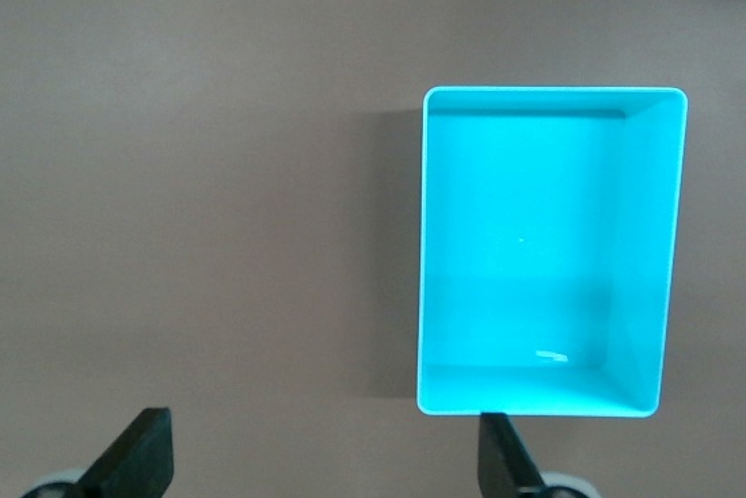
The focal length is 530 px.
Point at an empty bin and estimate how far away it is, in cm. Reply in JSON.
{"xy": [544, 250], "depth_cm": 59.8}
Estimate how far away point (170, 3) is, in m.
0.569
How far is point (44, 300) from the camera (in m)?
0.618
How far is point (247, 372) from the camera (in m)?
0.625
